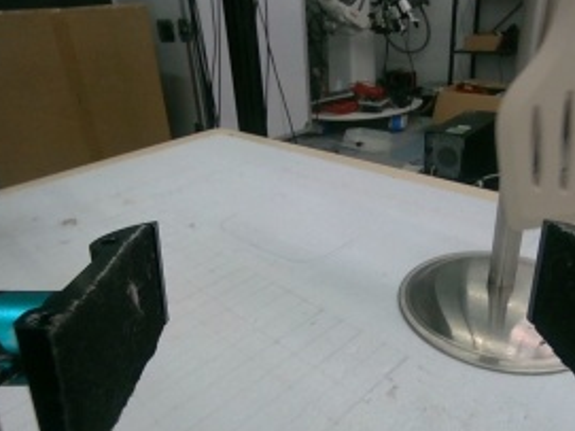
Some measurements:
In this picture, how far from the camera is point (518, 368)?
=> 0.9ft
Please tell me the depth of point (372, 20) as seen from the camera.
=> 9.7ft
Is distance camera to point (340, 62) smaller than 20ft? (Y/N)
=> Y
